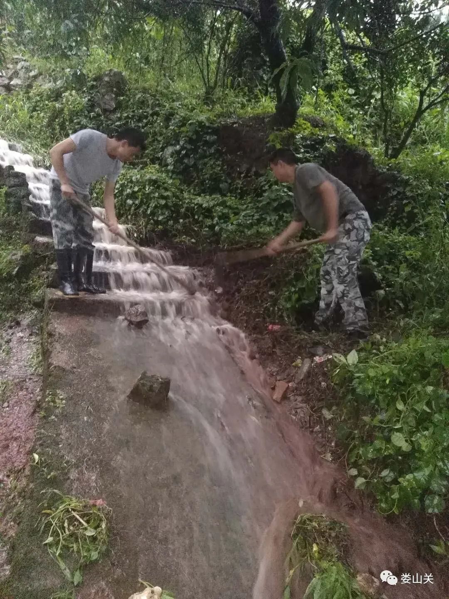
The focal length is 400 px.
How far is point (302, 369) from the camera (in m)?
4.160
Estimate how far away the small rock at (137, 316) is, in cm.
456.6
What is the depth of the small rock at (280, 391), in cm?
414.1
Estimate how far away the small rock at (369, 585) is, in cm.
242.0
